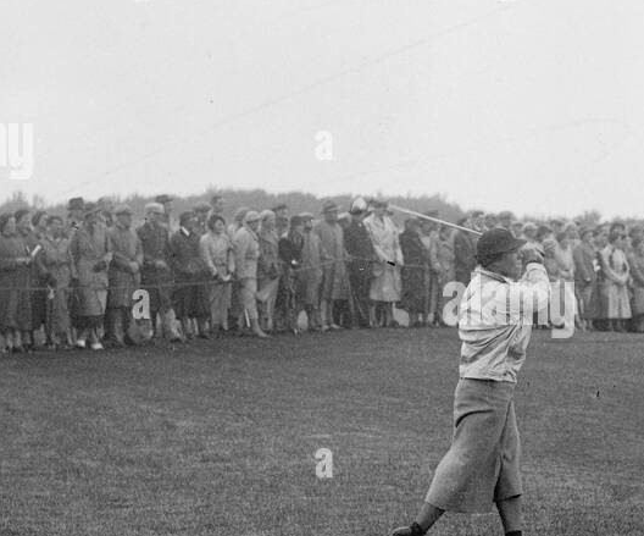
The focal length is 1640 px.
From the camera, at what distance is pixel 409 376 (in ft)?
63.9

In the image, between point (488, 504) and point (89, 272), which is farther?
point (89, 272)

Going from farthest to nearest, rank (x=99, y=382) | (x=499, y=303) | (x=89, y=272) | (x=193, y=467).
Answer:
1. (x=89, y=272)
2. (x=99, y=382)
3. (x=193, y=467)
4. (x=499, y=303)

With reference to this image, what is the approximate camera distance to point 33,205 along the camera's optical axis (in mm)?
23536

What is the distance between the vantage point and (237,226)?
23118 mm

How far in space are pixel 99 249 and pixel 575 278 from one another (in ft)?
30.9

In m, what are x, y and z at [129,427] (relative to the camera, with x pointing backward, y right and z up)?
(-15.01, -1.72, -1.45)

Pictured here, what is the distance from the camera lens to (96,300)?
20.9 m

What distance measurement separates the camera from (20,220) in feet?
70.7

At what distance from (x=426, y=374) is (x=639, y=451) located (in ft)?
16.9

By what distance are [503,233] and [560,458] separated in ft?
17.0

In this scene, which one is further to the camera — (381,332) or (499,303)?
(381,332)

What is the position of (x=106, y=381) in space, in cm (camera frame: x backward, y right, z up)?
(-1788, -229, -122)

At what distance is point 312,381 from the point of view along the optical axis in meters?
18.6

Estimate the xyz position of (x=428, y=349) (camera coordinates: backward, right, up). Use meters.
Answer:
(-22.02, 1.43, -1.10)

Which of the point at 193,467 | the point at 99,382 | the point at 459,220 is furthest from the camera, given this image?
the point at 459,220

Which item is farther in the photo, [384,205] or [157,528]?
[384,205]

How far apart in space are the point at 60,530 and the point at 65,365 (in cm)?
855

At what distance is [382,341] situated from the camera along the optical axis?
22.7 m

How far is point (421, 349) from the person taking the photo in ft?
72.0

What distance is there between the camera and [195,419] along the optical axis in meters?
15.6

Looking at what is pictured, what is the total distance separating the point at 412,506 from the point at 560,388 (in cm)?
780

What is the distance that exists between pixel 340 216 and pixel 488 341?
15.1 metres
